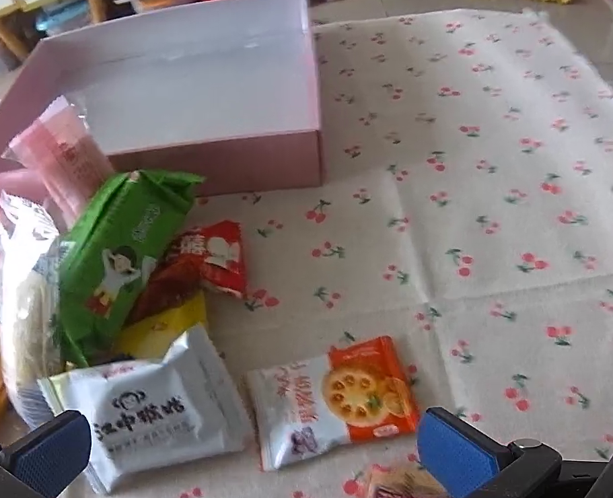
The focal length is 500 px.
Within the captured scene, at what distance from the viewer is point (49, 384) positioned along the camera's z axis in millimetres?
197

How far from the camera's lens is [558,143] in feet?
1.007

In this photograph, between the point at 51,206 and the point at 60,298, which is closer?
the point at 60,298

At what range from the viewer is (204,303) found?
264 millimetres

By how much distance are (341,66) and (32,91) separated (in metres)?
0.264

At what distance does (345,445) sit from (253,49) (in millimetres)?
333

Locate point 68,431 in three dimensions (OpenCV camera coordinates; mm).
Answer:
(-56, 42, 103)

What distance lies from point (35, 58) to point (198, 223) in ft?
0.830

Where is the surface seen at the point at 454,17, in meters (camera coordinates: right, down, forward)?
(0.138, -0.211, 0.411)

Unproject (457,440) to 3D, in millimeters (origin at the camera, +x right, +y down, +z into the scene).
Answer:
(35, 42, 105)

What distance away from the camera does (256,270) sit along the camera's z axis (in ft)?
0.901

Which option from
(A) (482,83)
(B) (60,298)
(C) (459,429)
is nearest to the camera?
(C) (459,429)

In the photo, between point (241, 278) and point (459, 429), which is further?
point (241, 278)

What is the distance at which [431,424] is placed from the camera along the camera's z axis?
0.386 feet

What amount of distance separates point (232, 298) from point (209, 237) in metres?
0.035

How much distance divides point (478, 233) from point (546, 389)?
0.096m

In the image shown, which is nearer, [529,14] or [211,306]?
[211,306]

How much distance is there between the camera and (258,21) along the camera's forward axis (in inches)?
16.01

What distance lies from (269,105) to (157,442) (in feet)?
0.827

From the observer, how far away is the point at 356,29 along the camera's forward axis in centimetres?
41.4

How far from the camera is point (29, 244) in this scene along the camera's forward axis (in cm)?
18.8

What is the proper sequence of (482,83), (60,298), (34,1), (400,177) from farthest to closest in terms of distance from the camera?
1. (34,1)
2. (482,83)
3. (400,177)
4. (60,298)

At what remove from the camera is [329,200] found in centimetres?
29.9
